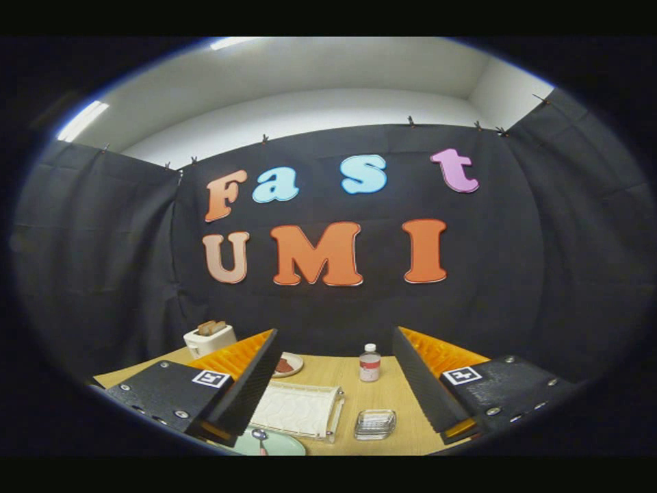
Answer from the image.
Of the surface at (460, 222) and the surface at (170, 239), the one with the larger depth is the surface at (170, 239).
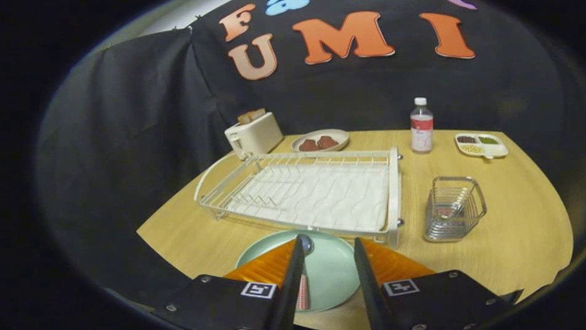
Of the red label near (422, 125) and the surface at (195, 216), the one with the larger depth is the surface at (195, 216).
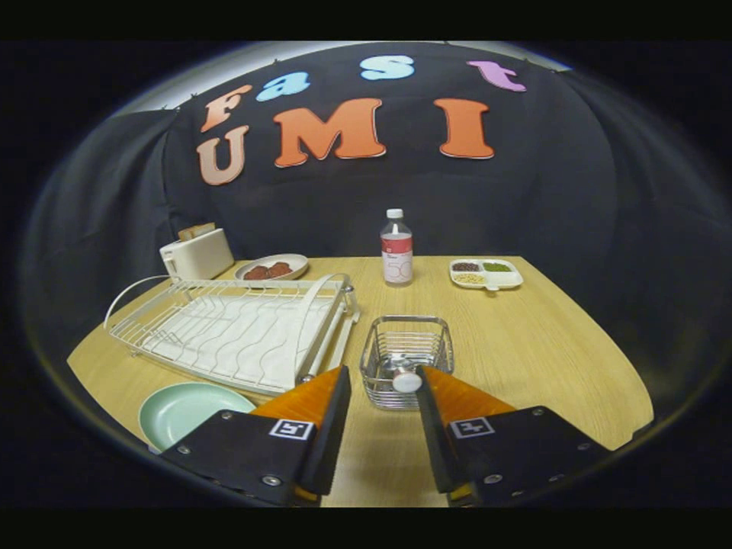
Of the surface at (548, 371) and the pale green plate near (190, 409), the one with the larger depth is the surface at (548, 371).
